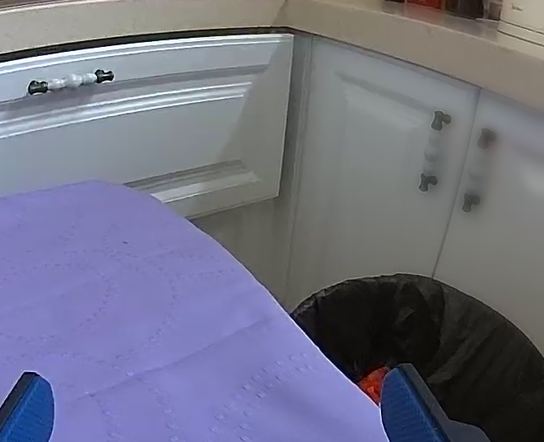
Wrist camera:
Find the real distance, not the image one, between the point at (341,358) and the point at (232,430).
29.4 centimetres.

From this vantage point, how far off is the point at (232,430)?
26.0 centimetres.

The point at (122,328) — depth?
32.6 centimetres.

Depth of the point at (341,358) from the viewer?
53.5 centimetres.

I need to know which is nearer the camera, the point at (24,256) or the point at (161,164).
The point at (24,256).

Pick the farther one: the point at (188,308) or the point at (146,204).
The point at (146,204).

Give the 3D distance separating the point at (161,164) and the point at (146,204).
31.5 centimetres.

